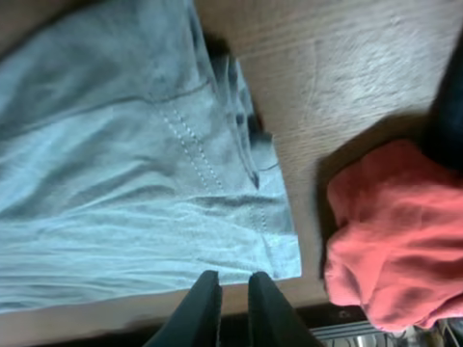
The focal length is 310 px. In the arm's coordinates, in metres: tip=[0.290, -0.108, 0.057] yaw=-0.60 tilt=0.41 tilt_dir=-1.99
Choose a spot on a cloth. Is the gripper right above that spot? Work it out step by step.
Cloth: at (436, 245)
Going straight down, the gripper lands at: (224, 164)
Gap right in the picture ≈ 0.103 m
Gap up in the picture ≈ -0.044 m
Picture right, in the arm's axes = (cos(yaw), sin(yaw)) = (cos(-0.60), sin(-0.60)) = (0.825, -0.565)
Picture up, in the arm's axes = (-sin(yaw), cos(yaw)) = (0.565, 0.825)
Move = gap right × picture right + gap up × picture up = 0.103 × (0.825, -0.565) + (-0.044) × (0.565, 0.825) = (0.060, -0.094) m
New position = tip + move = (0.290, -0.108) + (0.060, -0.094) = (0.350, -0.202) m
Distance to move = √(0.060² + (-0.094)²) = 0.112 m
Lined up (within 0.02 m)? 0.112 ≥ 0.02, so no
